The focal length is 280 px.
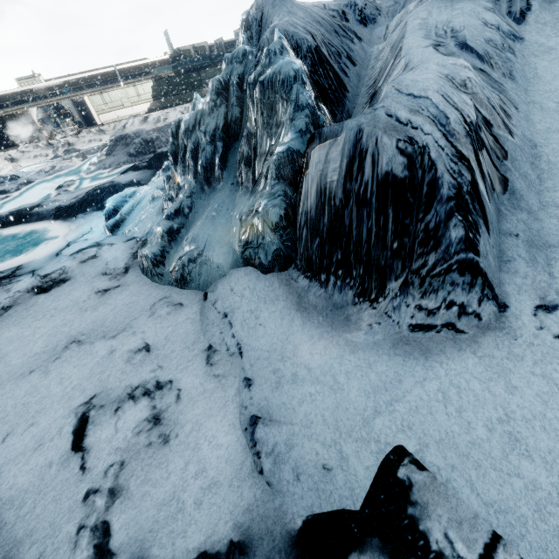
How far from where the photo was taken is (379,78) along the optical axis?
6.17 m

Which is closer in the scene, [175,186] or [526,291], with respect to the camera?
[526,291]

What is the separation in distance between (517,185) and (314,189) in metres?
2.74

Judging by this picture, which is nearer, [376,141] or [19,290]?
[376,141]

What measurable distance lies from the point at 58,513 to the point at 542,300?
6.41 metres

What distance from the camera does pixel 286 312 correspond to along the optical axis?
5.15 m

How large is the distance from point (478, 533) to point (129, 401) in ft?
15.5

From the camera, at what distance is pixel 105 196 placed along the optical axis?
13031 millimetres

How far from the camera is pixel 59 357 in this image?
19.2 ft

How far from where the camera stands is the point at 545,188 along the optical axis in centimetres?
378

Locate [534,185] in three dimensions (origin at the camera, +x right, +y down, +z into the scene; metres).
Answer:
(3.48, -1.28, 3.82)

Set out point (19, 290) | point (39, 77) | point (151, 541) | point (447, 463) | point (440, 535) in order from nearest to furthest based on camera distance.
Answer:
point (440, 535) < point (447, 463) < point (151, 541) < point (19, 290) < point (39, 77)

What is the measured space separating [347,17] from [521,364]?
9.97 metres

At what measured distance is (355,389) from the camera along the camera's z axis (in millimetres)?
3629

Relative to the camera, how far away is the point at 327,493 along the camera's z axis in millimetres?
3074

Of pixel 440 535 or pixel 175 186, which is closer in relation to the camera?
pixel 440 535

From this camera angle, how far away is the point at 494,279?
11.0ft

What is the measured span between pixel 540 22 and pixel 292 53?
459 cm

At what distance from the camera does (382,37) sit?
7.72 meters

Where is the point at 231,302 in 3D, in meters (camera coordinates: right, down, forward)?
(-0.99, 0.47, 5.70)

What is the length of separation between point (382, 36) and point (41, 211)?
52.9 ft

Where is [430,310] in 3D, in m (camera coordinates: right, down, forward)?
(1.94, 0.40, 3.60)

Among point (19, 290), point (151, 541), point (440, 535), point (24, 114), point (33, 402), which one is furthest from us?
point (24, 114)
